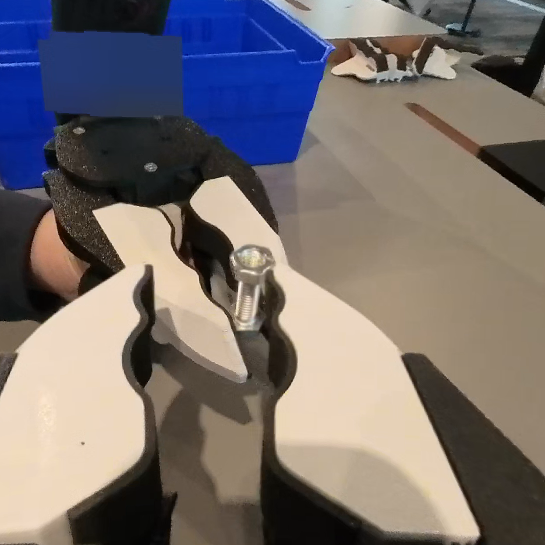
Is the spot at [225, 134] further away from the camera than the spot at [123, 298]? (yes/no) yes
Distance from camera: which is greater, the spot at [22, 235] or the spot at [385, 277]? the spot at [385, 277]
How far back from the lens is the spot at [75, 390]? 7.8 centimeters
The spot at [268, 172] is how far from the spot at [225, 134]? 5.6 centimeters
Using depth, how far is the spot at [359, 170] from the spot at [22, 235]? 31.8 centimeters
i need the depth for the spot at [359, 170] 46.9 centimeters
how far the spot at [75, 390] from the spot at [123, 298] 3.0 centimeters
